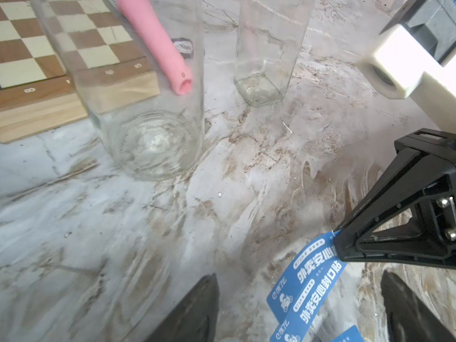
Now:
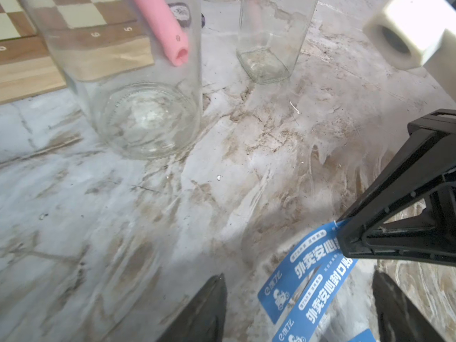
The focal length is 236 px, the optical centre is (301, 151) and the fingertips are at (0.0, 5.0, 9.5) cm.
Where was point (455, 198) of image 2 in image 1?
[434, 208]
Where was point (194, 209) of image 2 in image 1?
[198, 223]
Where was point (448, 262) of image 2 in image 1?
[429, 264]
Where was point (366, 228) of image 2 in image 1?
[359, 236]
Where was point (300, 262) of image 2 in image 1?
[302, 268]
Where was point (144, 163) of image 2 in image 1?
[153, 184]
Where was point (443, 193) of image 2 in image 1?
[424, 204]
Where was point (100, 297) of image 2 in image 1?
[118, 304]
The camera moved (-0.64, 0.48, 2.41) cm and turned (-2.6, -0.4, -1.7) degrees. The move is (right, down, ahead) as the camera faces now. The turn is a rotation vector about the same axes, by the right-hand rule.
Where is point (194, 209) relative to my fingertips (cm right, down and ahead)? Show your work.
In image 1: (198, 223)
Lens distortion: small
Corrected for the turn = (198, 223) rotated by (2.6, 0.4, 1.7) degrees = (199, 208)
Disparity in x = 199 − 194 = 5 px, too small to triangulate
Estimated depth ≈ 17.1 cm
Right of the camera ≈ -7.7 cm
Down from the camera ≈ 3.9 cm
Offset = (right, down, depth) − fingertips = (-7.7, 3.9, 17.1) − (0.0, 5.0, 9.5) = (-7.7, -1.1, 7.6) cm
Between the fingers? no
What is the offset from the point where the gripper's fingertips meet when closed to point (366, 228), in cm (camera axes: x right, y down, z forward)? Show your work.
In image 1: (359, 236)
Lens distortion: small
Corrected for the turn = (359, 236) rotated by (2.6, 0.4, 1.7) degrees = (357, 226)
Disparity in x = 357 − 366 = -9 px, too small to triangulate
Estimated depth ≈ 12.5 cm
Right of the camera ≈ 3.4 cm
Down from the camera ≈ 3.8 cm
Offset = (right, down, depth) − fingertips = (3.4, 3.8, 12.5) − (0.0, 5.0, 9.5) = (3.4, -1.2, 3.0) cm
Between the fingers? no
